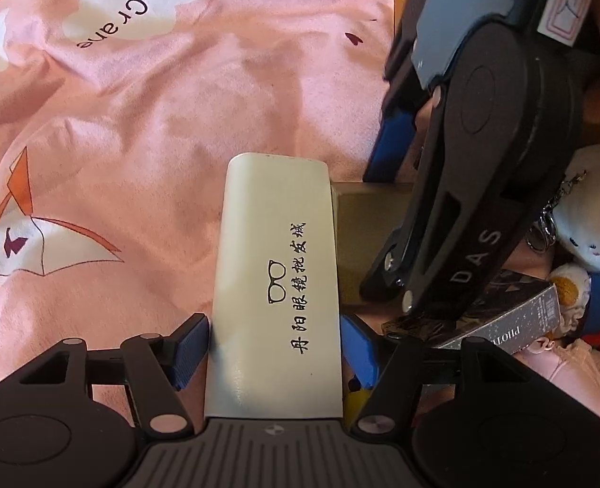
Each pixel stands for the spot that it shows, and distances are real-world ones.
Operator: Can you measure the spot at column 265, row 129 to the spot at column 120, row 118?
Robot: 10.7 centimeters
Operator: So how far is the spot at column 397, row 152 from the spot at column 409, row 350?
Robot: 11.6 centimeters
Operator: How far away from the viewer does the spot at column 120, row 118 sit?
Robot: 21.9 centimeters
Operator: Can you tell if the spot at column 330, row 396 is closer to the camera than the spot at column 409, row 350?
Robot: No
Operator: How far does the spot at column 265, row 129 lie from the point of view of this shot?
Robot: 22.1 centimeters
